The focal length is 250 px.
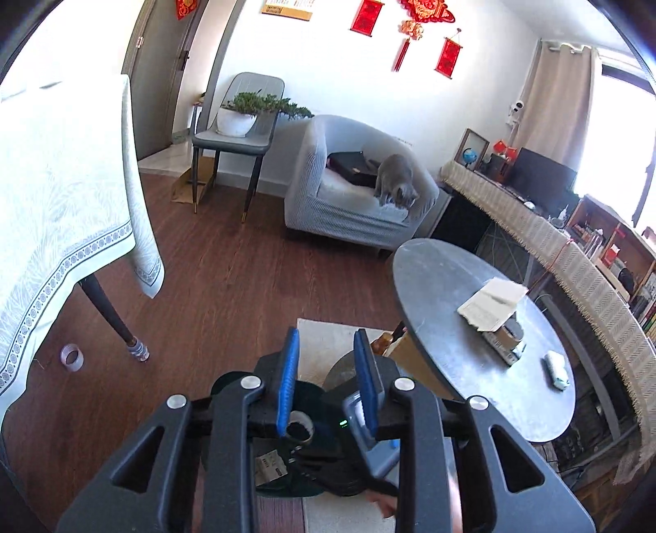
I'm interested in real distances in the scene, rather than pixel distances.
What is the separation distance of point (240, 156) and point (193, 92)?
4.536 ft

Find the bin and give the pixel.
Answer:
[230, 379]

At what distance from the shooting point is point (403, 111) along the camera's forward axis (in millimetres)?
1391

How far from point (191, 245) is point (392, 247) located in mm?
1026

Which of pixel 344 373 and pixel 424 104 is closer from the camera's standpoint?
pixel 344 373

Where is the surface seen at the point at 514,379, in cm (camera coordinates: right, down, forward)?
(26.4, 15.1, 25.5)

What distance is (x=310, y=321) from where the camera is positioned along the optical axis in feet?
3.05

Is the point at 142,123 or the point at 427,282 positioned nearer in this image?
the point at 427,282

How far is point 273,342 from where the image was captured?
2.643 ft

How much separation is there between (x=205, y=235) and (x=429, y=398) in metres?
1.25

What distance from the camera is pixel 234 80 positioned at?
1.15m

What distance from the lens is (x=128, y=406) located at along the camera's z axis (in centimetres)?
45.0

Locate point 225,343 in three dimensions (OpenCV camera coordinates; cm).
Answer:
(-31.9, 23.0, 73.7)

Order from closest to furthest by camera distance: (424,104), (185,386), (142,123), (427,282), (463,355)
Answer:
(463,355), (427,282), (185,386), (424,104), (142,123)

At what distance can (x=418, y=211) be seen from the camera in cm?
119.7

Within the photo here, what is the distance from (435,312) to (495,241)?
173.6 centimetres

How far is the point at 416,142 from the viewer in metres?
1.53

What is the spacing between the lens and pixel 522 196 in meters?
1.34
